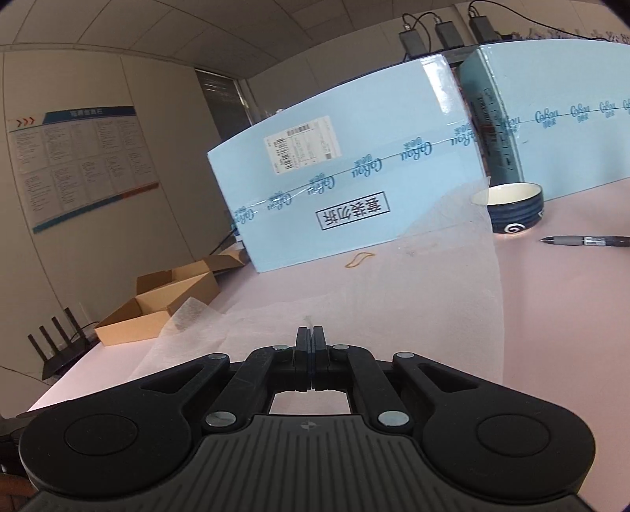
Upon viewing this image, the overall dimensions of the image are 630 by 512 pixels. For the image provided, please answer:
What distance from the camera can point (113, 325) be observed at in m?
0.50

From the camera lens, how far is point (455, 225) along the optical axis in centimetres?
44.2

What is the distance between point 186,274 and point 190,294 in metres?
0.32

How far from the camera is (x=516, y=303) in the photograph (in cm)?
21.1

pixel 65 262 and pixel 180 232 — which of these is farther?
pixel 180 232

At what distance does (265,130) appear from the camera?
48.9 centimetres

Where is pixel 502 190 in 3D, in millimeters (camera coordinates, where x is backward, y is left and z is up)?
(-373, -305, 114)

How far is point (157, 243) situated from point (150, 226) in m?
0.14

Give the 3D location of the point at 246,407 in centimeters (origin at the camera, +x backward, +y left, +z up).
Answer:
(-6.1, 1.4, -3.3)

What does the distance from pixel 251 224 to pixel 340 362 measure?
51.2cm

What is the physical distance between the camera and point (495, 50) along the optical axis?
0.30 m

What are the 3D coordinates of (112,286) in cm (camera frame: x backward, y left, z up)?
(-156.5, 122.1, -14.7)

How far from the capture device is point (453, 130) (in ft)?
1.26

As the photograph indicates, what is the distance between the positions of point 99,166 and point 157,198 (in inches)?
22.73

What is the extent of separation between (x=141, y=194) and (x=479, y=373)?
229.4 cm

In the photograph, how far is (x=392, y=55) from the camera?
321.6 cm

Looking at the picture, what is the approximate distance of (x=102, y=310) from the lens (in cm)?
146.3

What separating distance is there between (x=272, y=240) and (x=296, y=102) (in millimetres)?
4051

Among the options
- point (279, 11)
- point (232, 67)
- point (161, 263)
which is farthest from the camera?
point (232, 67)

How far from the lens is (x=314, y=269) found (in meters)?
0.52

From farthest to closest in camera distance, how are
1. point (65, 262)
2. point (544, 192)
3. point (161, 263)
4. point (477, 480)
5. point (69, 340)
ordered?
point (161, 263) → point (65, 262) → point (69, 340) → point (544, 192) → point (477, 480)

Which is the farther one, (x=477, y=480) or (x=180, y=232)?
(x=180, y=232)

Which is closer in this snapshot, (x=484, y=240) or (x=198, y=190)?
(x=484, y=240)
